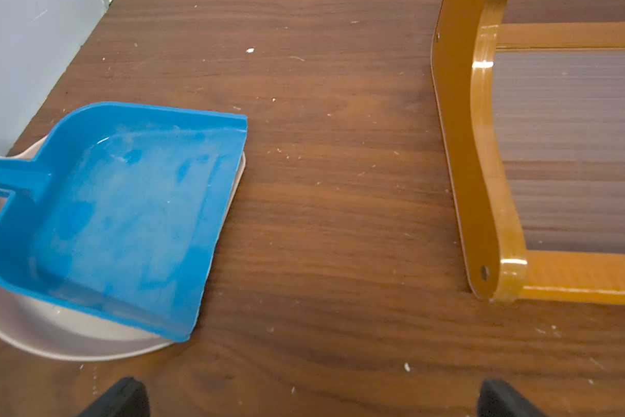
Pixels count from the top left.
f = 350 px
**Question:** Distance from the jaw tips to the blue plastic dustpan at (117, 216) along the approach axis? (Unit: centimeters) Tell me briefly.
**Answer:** 11.5 centimetres more.

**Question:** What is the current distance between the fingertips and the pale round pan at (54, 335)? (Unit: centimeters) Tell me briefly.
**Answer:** Looks like 14.8 centimetres.

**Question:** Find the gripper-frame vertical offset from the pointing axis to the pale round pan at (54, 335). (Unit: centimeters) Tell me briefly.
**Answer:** Move the gripper 5.2 centimetres down.

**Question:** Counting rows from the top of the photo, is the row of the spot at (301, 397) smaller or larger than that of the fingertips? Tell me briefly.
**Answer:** The row number is larger for the spot at (301, 397).

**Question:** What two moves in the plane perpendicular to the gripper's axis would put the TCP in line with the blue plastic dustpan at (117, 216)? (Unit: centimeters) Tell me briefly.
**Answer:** Go 11.4 centimetres left and 2.2 centimetres down.

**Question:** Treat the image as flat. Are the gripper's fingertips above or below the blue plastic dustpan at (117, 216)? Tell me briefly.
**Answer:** In the image, the gripper's fingertips are below the blue plastic dustpan at (117, 216).

